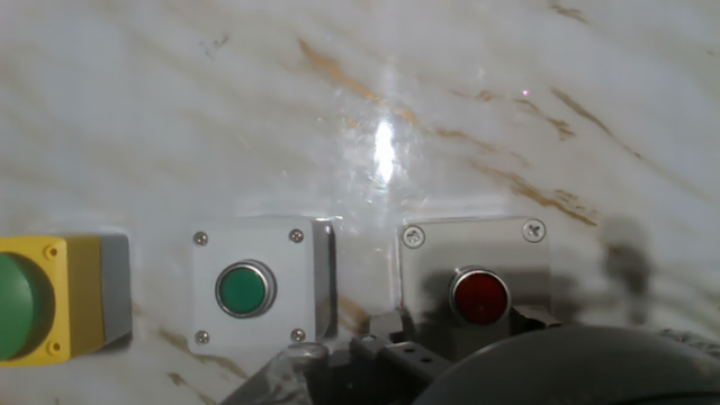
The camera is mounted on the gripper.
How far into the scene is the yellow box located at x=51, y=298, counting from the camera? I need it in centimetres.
Roughly 28.3 cm
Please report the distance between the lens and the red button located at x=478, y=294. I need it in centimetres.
Roughly 24.3 cm
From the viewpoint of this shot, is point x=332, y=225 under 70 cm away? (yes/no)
Yes
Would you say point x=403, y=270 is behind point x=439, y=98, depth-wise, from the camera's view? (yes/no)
No
